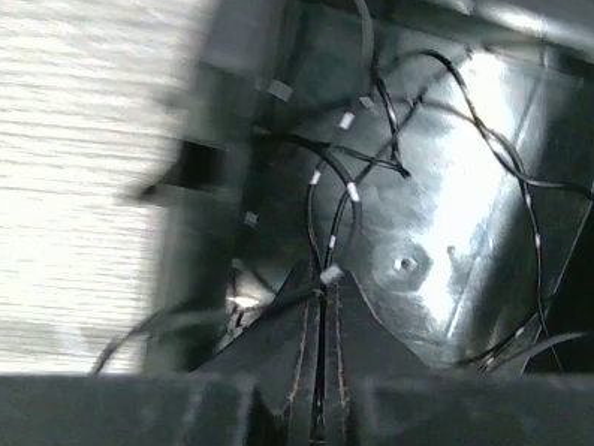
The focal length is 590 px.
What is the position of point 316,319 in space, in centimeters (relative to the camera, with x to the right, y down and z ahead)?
(0.4, 1.8, 10.7)

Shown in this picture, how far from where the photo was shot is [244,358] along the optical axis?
0.089 metres

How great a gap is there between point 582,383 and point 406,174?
0.137m

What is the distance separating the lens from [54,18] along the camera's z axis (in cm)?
15.5

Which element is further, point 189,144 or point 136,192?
point 136,192

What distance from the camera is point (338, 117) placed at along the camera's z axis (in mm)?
163

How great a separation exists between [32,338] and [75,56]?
0.087 m

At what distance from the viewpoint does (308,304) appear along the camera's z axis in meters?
0.115

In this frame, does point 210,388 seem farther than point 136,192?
No

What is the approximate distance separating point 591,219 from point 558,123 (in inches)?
1.24

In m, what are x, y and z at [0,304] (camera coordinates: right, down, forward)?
(-0.089, 0.024, 0.181)

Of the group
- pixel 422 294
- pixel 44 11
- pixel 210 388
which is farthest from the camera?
pixel 422 294

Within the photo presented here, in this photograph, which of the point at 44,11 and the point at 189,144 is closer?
the point at 189,144

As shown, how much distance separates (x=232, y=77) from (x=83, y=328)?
0.109m

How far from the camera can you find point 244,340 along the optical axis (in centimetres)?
9.7

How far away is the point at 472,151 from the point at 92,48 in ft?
0.356

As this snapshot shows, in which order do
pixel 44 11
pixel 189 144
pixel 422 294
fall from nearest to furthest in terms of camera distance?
pixel 189 144, pixel 44 11, pixel 422 294

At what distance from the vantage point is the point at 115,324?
0.184 m

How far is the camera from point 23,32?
6.16 inches

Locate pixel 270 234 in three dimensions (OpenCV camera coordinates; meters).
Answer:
(-0.008, 0.003, 0.173)

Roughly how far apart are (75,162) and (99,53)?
0.103 feet

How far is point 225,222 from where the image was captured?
123 millimetres

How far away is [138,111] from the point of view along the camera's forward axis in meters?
0.163
